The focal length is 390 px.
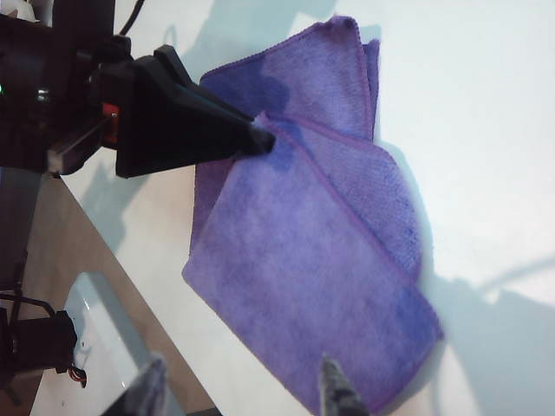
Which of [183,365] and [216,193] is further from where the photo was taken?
[183,365]

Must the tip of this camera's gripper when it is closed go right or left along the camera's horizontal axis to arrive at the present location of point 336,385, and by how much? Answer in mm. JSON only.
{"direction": "right", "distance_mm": 21}

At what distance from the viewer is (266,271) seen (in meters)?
0.230

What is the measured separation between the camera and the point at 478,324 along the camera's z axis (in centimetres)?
16.9

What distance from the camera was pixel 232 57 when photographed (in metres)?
0.296

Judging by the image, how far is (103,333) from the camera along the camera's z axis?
0.425 metres

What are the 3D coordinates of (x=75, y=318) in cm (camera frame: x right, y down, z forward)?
(-25.0, 13.4, 47.7)

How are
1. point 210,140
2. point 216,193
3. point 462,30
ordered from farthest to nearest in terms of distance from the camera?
point 216,193 > point 210,140 > point 462,30

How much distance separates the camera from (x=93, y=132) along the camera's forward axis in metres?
0.183

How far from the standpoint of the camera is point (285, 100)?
0.245 metres

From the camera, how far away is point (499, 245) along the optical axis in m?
0.165

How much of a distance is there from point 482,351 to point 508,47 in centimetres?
12.9

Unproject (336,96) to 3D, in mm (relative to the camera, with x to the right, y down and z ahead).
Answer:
(30, -61, 217)

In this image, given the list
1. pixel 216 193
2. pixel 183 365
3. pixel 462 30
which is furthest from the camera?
pixel 183 365

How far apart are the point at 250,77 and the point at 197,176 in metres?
0.084

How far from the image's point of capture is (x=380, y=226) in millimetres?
193

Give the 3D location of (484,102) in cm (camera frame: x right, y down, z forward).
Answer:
(8.8, -4.5, 17.2)

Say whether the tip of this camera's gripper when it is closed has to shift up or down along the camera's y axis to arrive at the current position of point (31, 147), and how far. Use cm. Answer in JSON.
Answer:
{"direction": "up", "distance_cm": 6.2}

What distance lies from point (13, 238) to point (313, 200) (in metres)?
3.708

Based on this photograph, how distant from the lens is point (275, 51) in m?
0.251

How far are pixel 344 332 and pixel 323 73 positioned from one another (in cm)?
14.1

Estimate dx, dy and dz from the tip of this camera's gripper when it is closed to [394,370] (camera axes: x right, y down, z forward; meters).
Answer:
(0.059, 0.037, 0.083)

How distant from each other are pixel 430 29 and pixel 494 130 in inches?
2.40

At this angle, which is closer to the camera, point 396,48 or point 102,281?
point 396,48

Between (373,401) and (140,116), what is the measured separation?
177 mm

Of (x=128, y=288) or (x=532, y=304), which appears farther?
(x=128, y=288)

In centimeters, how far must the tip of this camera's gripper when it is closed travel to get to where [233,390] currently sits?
19.9
